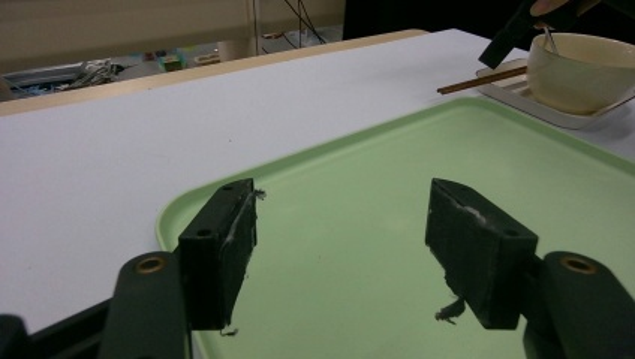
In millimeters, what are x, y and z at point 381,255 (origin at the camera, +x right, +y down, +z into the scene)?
(42, 50, 216)

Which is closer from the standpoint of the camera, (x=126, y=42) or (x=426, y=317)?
(x=426, y=317)

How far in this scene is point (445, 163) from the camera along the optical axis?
0.976ft

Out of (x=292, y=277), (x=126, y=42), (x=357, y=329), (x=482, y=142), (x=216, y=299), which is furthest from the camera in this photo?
(x=126, y=42)

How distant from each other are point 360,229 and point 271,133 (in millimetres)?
149

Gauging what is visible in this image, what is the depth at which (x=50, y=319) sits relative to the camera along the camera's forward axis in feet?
0.581

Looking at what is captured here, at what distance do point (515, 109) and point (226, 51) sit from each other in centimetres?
158.5

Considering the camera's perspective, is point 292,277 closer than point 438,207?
No

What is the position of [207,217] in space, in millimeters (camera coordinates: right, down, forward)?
(-26, 9, 77)

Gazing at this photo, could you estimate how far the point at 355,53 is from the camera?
52.9 centimetres

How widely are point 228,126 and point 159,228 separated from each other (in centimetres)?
15.2

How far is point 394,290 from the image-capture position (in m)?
0.196

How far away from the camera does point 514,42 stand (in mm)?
349

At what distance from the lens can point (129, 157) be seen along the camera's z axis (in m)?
0.291

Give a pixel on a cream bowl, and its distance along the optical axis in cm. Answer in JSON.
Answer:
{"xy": [580, 71], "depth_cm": 33.4}

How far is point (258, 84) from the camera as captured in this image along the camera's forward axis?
0.420 metres

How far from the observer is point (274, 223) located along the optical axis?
23.4 centimetres

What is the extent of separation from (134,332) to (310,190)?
215 millimetres
